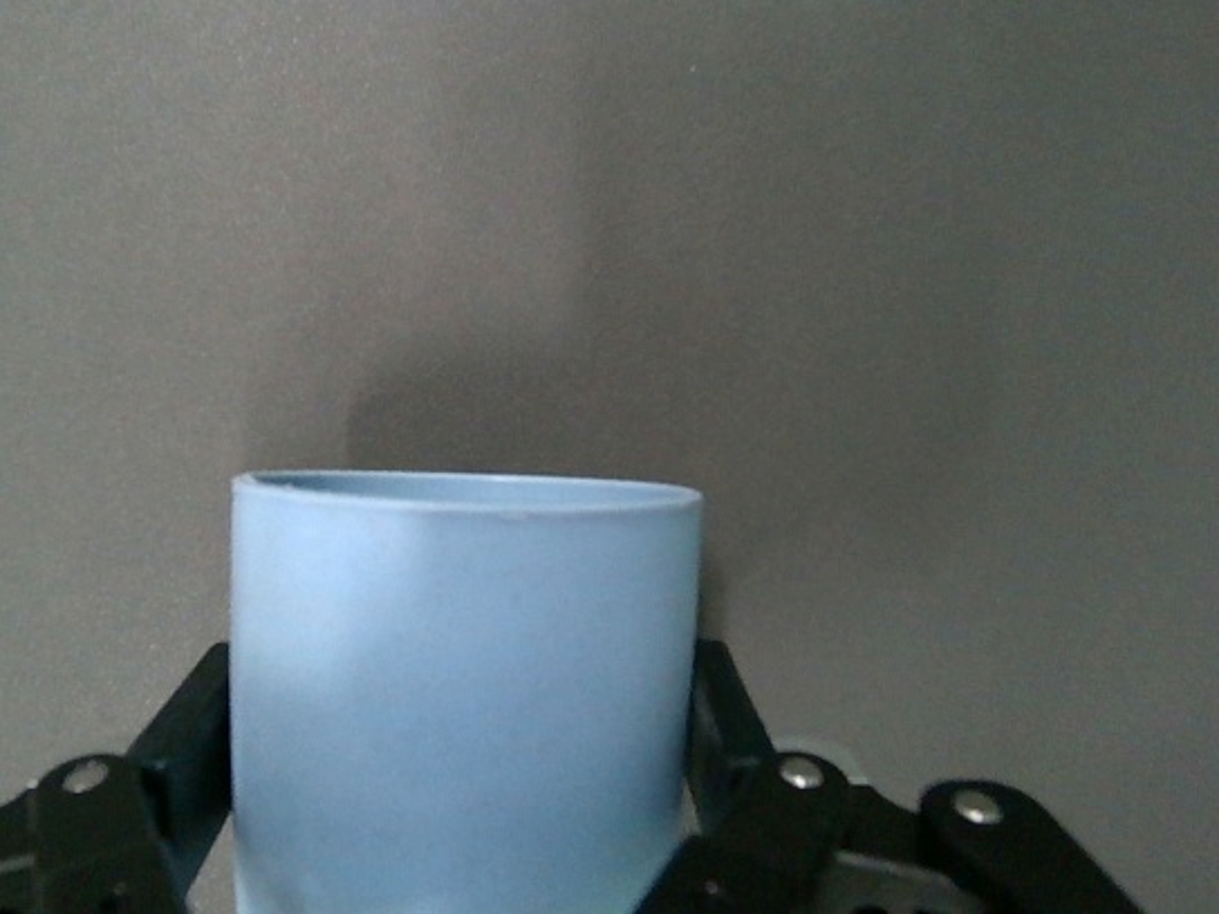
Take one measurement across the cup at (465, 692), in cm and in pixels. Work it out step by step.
Real span ≈ 6.5 cm
Opposite edges: (231, 692), (689, 692)
Apparent span = 689 - 231 = 458 px
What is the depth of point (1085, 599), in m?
0.19
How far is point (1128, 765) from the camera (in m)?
0.18
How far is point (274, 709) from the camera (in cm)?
11.2
